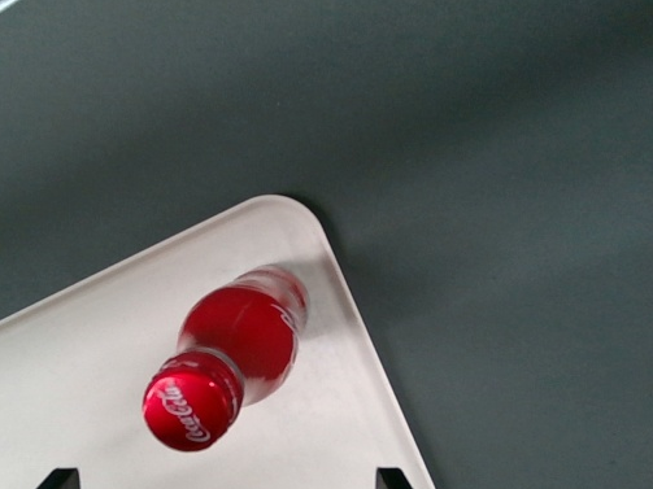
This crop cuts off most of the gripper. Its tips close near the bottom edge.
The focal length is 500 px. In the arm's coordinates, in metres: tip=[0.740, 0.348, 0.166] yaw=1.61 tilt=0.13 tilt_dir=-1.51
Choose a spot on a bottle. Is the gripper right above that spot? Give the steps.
Bottle: at (229, 358)
Going straight down, the gripper lands at: (275, 354)
Offset right in the picture ≈ -0.002 m
Offset up in the picture ≈ 0.031 m
Picture right, in the arm's axes = (cos(yaw), sin(yaw)) = (cos(1.61), sin(1.61)) = (-0.039, 0.999)
Picture up, in the arm's axes = (-sin(yaw), cos(yaw)) = (-0.999, -0.039)
Move = offset right × picture right + offset up × picture up = -0.002 × (-0.039, 0.999) + 0.031 × (-0.999, -0.039) = (-0.031, -0.003) m
New position = tip + move = (0.740, 0.348) + (-0.031, -0.003) = (0.709, 0.345) m
Distance to move = √((-0.031)² + (-0.003)²) = 0.031 m
Lined up (within 0.02 m)? 0.031 ≥ 0.02, so no
